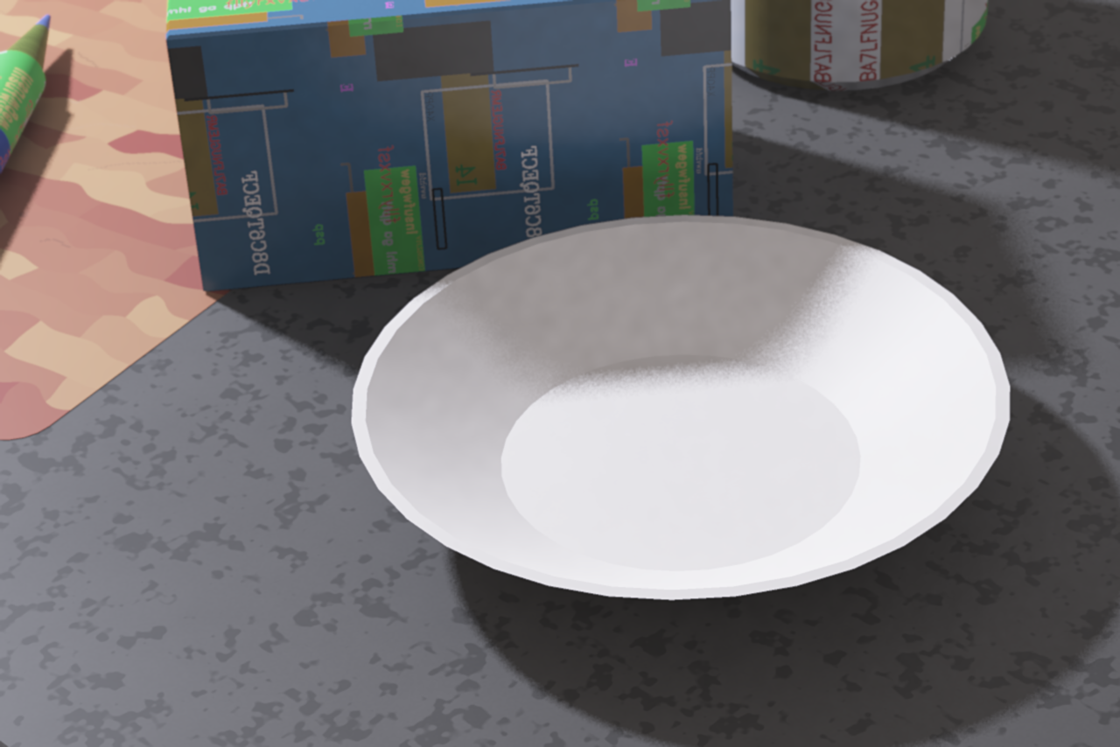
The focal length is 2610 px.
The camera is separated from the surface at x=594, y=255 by 62.5 cm.
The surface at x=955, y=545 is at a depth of 56.0 cm.
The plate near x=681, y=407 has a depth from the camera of 59.9 cm.
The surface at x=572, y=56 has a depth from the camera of 62.7 cm.
